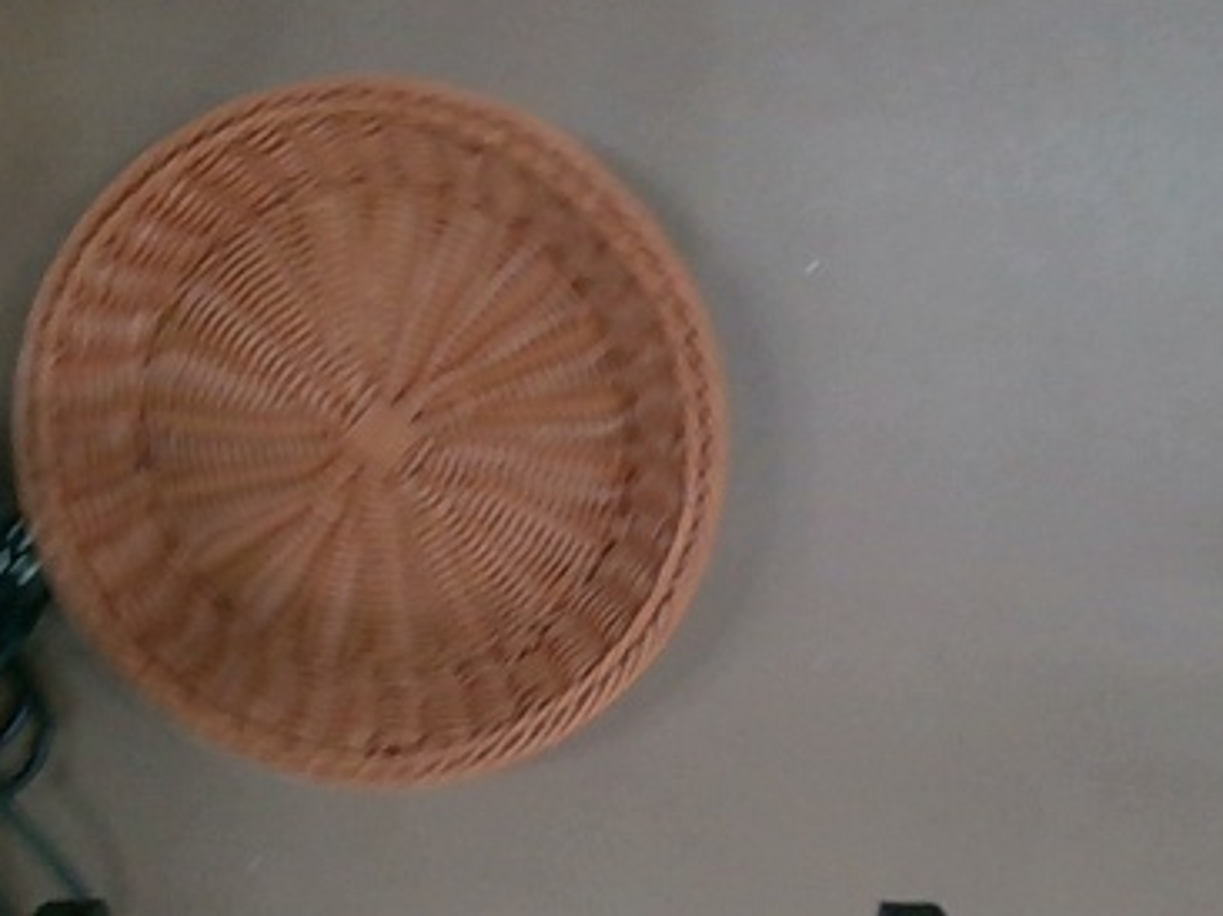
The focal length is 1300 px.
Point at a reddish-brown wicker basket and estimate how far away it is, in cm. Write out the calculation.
Location: (372, 392)
Opposite edges: (18, 432), (723, 432)
Apparent size = 723 − 18 = 705 px
Real size ≈ 29.0 cm
Distance = focal length × real size ÷ apparent size = 1300 × 29.0 ÷ 705 = 53.5 cm
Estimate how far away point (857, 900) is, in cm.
62.7
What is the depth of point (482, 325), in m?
0.562
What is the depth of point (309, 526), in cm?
58.1
